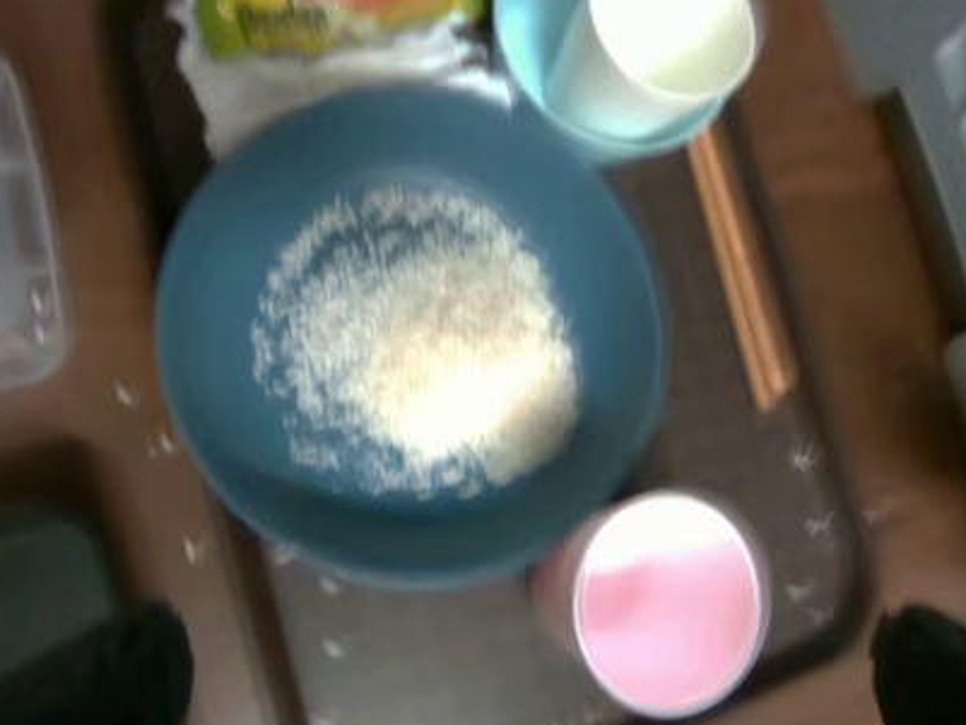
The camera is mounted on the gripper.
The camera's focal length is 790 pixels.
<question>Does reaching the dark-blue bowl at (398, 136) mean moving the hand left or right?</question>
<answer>Easy: left.</answer>
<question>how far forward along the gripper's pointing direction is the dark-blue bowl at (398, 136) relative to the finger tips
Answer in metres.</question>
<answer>0.275 metres along the approach axis.</answer>
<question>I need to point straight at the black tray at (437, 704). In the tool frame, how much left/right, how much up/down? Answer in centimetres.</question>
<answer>Move the gripper 4.0 centimetres to the left and 20.6 centimetres down.</answer>
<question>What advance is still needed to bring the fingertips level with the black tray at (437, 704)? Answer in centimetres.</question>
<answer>I'd say 16.7 centimetres.</answer>
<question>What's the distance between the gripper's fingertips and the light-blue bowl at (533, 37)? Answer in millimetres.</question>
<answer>Looks like 329 millimetres.</answer>
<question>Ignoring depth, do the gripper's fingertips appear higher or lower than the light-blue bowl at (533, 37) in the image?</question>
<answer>In the image, the gripper's fingertips appear lower than the light-blue bowl at (533, 37).</answer>
